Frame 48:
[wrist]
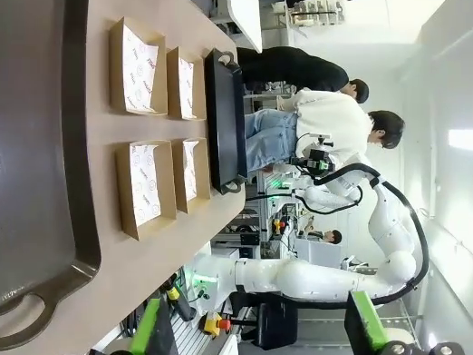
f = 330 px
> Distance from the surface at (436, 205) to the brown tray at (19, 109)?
about 429.4 centimeters
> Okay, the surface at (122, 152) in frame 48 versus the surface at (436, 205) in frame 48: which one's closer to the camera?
the surface at (122, 152) in frame 48
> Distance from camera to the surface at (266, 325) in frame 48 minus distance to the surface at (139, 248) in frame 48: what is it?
about 283.7 centimeters
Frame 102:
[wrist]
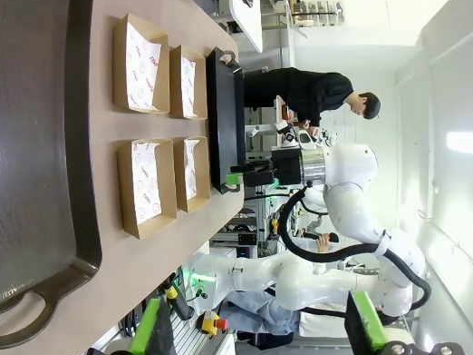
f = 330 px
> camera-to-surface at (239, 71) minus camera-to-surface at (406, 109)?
about -319.5 centimeters
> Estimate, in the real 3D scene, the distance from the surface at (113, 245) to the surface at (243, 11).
about 117.5 centimeters
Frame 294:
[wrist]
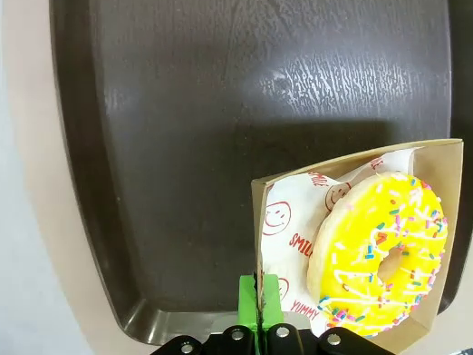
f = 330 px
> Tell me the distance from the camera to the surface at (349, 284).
about 15.1 centimeters
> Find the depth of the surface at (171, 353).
about 8.9 centimeters
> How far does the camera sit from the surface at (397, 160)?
about 16.0 centimeters
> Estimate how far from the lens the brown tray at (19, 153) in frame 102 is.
about 28.0 centimeters
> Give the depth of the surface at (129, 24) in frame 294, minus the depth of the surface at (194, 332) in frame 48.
-83.3 centimeters
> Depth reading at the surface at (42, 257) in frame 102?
about 30.6 centimeters
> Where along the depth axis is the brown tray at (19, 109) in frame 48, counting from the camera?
about 28.3 centimeters
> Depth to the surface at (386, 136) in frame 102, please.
about 438.1 centimeters
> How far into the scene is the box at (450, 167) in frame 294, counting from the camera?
about 16.2 centimeters
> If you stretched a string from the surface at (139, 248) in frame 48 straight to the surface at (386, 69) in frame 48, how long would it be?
about 451.5 centimeters
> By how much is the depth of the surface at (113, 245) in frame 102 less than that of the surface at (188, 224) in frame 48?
25.7 centimeters
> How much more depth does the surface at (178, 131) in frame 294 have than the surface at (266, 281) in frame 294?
about 8.6 centimeters
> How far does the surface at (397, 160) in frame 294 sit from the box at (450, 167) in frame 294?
about 3.9 centimeters
